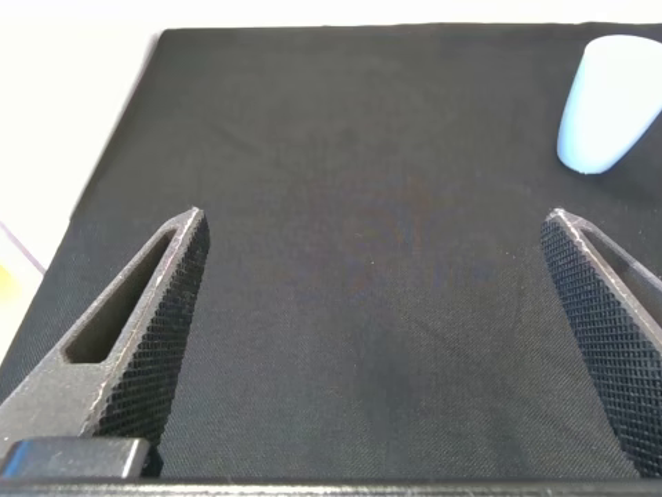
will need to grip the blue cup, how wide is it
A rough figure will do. 7 centimetres
